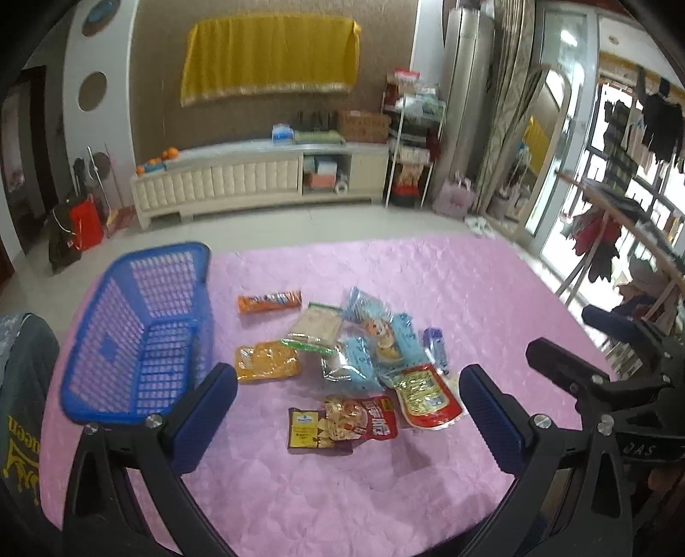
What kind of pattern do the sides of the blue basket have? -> The sides have a grid of small holes.
What depth would a depth sensor at the camera report for the point at (x=314, y=115)? Say it as you would aloud. -> one thousand five hundred eighty millimetres
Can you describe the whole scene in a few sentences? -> A pink-covered surface in a home holds an empty blue basket on the left and a loose group of snack-like packets in the middle. Behind it are a long cream cabinet, a yellow cloth hanging on the wall and a white shelf rack full of items. Clothes hang by the glass doors on the right, and black gripper jaws show at the bottom of the view.
Given the tabletop at (x=471, y=291) and the flat yellow packet at (x=266, y=361), return the one closer to the camera. -> the flat yellow packet
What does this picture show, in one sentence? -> A gripper reaches over a pink-covered surface holding an empty blue plastic basket and a group of colourful packets, with a living room behind it.
Compared with the orange bar at (x=269, y=301), is the point at (x=296, y=122) closer to the camera? -> no
Tell me if the point at (x=543, y=186) is farther away than the red-edged pouch at (x=424, y=396). -> yes
